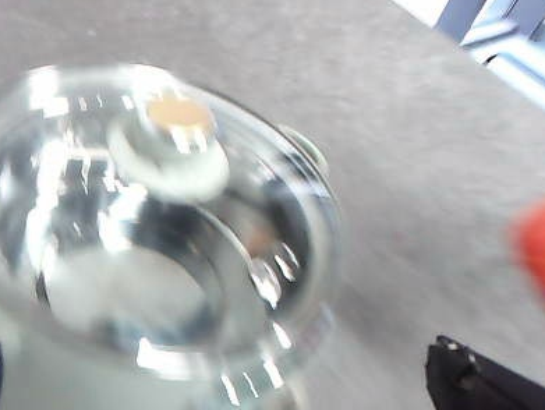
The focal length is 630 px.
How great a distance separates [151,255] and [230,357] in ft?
0.66

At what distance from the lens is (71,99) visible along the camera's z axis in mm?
423

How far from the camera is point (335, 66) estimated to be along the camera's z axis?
876mm

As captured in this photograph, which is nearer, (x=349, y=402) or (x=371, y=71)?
(x=349, y=402)

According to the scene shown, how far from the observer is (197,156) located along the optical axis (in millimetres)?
353

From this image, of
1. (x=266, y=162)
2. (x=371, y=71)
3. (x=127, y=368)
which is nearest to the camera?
(x=127, y=368)

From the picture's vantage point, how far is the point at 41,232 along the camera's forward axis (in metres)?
0.43

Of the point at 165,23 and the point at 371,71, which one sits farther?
the point at 371,71

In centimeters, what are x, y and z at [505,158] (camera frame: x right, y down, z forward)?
(29.2, -5.8, 83.4)

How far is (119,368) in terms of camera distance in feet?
0.99

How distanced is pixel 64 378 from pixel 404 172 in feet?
1.68

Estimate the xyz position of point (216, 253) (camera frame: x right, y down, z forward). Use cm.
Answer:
(-4.2, 3.7, 47.8)

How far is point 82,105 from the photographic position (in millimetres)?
427

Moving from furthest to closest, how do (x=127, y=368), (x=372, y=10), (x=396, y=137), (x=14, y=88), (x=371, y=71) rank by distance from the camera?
1. (x=372, y=10)
2. (x=371, y=71)
3. (x=396, y=137)
4. (x=14, y=88)
5. (x=127, y=368)

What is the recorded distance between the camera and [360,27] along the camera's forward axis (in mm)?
993

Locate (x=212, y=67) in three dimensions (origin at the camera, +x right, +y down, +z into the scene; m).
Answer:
(-0.073, -0.167, 0.774)

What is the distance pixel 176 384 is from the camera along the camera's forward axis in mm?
312

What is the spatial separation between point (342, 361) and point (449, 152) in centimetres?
37.9

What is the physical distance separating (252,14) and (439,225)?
1.374ft

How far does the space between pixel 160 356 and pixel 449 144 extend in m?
0.60

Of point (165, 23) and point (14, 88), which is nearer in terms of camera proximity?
point (14, 88)

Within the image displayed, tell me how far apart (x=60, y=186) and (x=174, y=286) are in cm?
12.1

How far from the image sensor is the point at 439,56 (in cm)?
99.7
